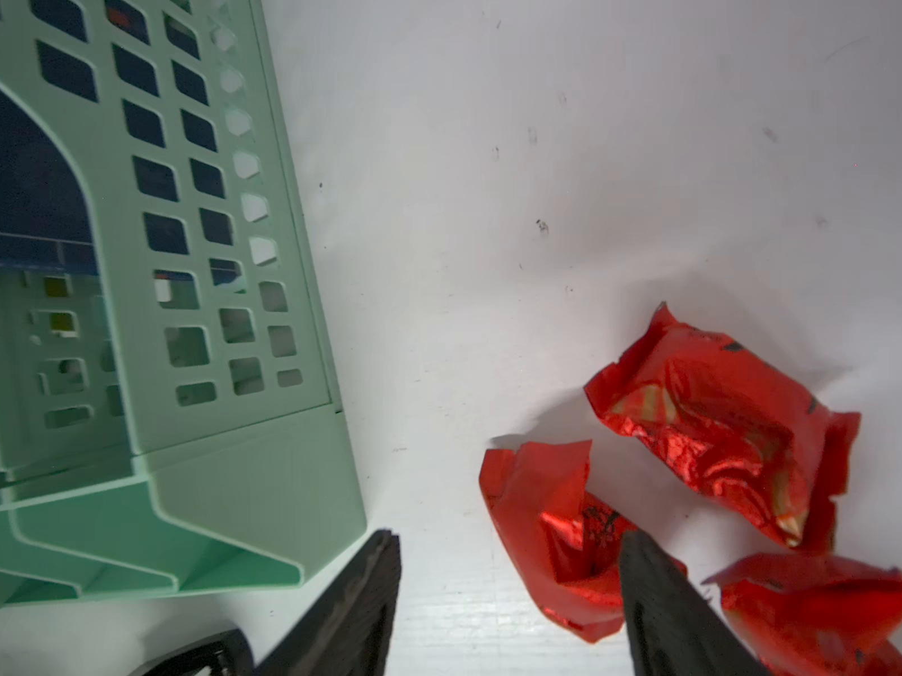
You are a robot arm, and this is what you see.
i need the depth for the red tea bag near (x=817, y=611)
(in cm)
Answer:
10.9 cm
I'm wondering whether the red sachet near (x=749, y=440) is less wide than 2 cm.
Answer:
no
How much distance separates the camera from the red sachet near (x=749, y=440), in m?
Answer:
0.113 m
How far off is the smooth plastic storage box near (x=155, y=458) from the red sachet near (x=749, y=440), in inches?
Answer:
7.3 in
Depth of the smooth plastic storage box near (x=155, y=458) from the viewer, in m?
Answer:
0.121 m
